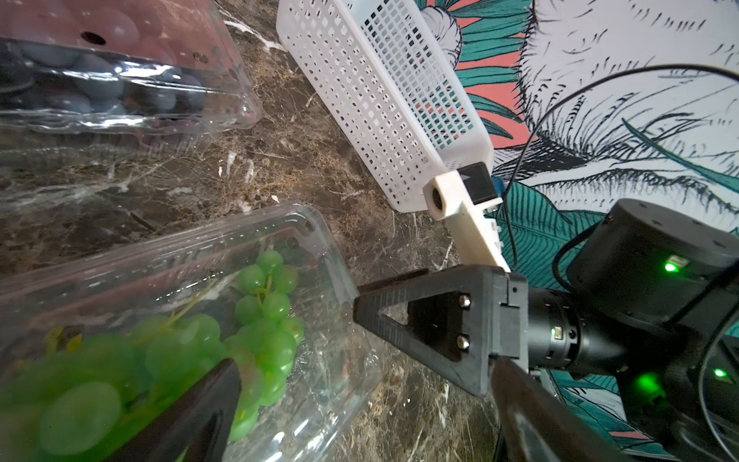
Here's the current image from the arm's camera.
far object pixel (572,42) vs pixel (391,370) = pixel (572,42)
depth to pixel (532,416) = 7.4 cm
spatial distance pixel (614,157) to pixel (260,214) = 53.1 cm
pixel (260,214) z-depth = 22.7 cm
